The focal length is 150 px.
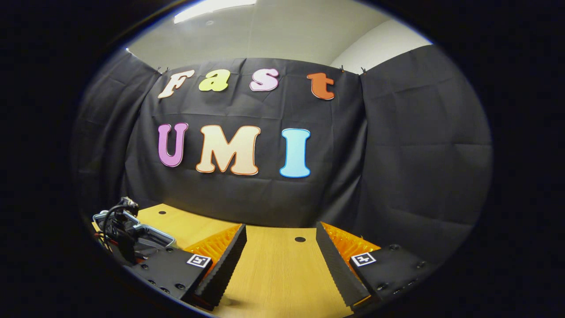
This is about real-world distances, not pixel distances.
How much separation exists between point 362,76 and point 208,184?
4.972ft

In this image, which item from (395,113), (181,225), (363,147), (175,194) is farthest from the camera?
(363,147)

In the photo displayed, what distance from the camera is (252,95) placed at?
79.7 cm

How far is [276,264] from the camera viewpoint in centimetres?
41.0

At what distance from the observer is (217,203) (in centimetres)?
73.8

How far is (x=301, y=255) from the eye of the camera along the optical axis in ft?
1.569

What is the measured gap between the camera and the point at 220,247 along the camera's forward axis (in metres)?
0.094

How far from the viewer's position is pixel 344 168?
831 millimetres

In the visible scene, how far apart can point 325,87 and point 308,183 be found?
758 millimetres

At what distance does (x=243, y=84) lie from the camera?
788 mm

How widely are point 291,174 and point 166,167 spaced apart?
2.662 ft

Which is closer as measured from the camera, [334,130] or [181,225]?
[181,225]

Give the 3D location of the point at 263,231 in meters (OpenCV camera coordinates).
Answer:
(-0.100, 0.425, 0.687)

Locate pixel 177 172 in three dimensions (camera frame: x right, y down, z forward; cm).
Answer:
(-64.9, 7.2, 70.1)

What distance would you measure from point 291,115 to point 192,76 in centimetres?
88.3

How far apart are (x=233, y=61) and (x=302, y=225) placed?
144.0 centimetres

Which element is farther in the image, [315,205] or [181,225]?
[315,205]

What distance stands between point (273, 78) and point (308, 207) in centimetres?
97.6

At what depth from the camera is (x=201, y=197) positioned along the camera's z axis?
728mm

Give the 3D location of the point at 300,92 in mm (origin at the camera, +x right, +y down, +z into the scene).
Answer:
(124, -527, 819)

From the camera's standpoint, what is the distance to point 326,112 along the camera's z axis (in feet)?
2.715

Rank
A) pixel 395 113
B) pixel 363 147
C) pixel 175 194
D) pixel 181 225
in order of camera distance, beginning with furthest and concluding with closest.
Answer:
1. pixel 363 147
2. pixel 175 194
3. pixel 395 113
4. pixel 181 225
